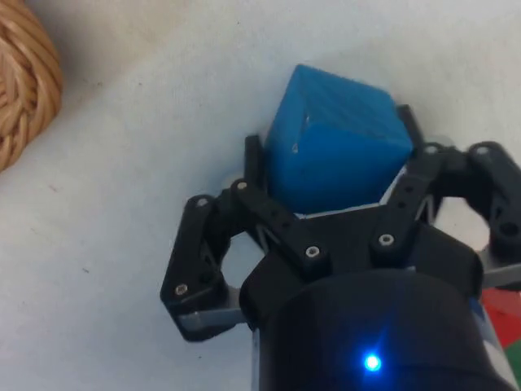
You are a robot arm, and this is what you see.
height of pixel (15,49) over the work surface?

around 63 mm

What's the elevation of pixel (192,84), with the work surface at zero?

around 0 mm

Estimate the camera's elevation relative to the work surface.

around 213 mm

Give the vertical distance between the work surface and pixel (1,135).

around 62 mm

